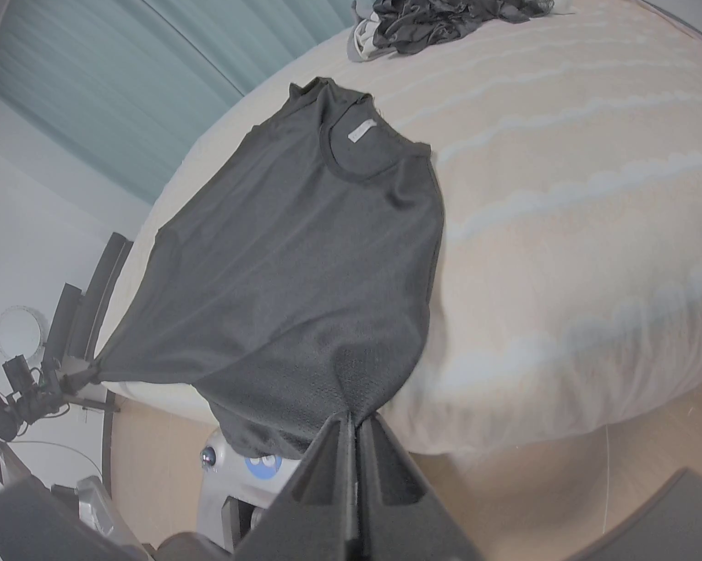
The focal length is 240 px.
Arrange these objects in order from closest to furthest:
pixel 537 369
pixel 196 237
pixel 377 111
pixel 537 369
pixel 377 111
pixel 196 237

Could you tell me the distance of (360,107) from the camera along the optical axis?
26.1cm

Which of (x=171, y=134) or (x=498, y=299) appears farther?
(x=171, y=134)

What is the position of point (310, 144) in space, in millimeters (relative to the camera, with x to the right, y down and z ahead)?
(-49, -166, 267)

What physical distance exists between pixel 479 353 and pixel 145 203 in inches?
123.07

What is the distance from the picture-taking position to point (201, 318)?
0.22m

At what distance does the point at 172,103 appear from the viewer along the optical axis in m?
1.21

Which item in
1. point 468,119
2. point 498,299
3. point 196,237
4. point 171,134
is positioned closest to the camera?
point 498,299

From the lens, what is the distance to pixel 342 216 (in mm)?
180

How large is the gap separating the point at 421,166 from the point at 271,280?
0.482 ft

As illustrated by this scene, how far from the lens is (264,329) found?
170 millimetres

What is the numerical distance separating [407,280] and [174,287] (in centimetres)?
33.4

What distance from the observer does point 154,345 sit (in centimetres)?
26.0

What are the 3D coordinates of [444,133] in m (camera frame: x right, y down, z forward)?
(0.079, -0.125, 0.175)

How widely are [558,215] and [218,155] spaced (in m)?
0.72

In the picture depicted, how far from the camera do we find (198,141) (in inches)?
45.57

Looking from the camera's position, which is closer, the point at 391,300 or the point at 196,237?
the point at 391,300

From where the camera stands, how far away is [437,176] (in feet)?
0.52

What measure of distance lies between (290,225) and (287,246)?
0.02 metres

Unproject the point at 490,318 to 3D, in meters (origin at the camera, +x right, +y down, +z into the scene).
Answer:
(0.068, 0.018, 0.104)

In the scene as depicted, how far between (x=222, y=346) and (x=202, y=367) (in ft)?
0.12

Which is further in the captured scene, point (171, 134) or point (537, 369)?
point (171, 134)

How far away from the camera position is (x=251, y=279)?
205 millimetres
